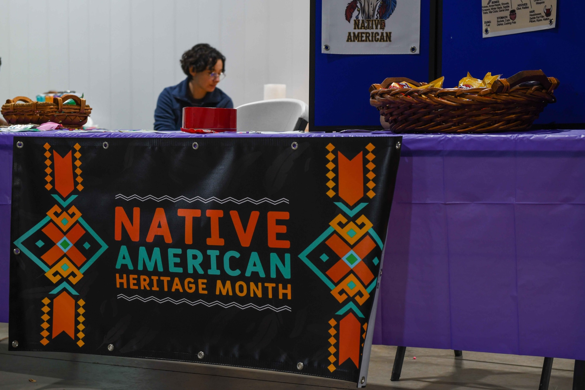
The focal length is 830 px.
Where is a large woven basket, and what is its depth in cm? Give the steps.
Location: (464, 104)
Endpoints: (371, 104), (555, 99)
Apparent size = √((555 - 371)² + (104 - 99)²) = 184 px
Actual size ≈ 55.3 cm
Depth = focal length × actual size / apparent size = 830 × 55.3 / 184 = 249.5 cm
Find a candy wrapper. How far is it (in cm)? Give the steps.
Location: (477, 81)
Endpoints: (459, 84), (501, 75)
Apparent size = √((501 - 459)² + (84 - 75)²) = 43 px
Actual size ≈ 13.2 cm
Depth = focal length × actual size / apparent size = 830 × 13.2 / 43 = 254.8 cm
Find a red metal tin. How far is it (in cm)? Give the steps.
Location: (209, 119)
Endpoints: (182, 118), (235, 120)
Apparent size = √((235 - 182)² + (120 - 118)²) = 53 px
Actual size ≈ 18.2 cm
Depth = focal length × actual size / apparent size = 830 × 18.2 / 53 = 285.0 cm
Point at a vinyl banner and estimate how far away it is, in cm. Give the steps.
Location: (202, 249)
Endpoints: (12, 246), (380, 252)
Apparent size = √((380 - 12)² + (252 - 246)²) = 368 px
Actual size ≈ 116.1 cm
Depth = focal length × actual size / apparent size = 830 × 116.1 / 368 = 261.9 cm
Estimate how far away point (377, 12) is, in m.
2.984
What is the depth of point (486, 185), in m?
2.450
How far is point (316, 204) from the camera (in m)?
2.507
